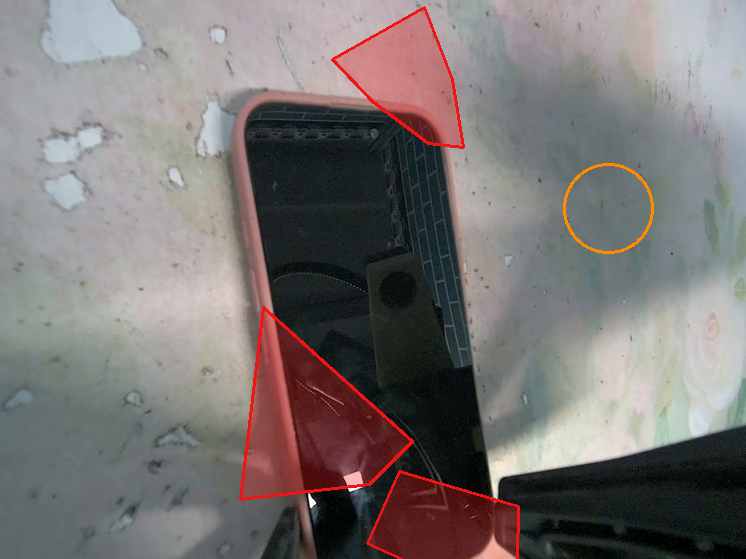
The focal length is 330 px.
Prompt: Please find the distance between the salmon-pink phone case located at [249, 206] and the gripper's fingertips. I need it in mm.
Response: 85

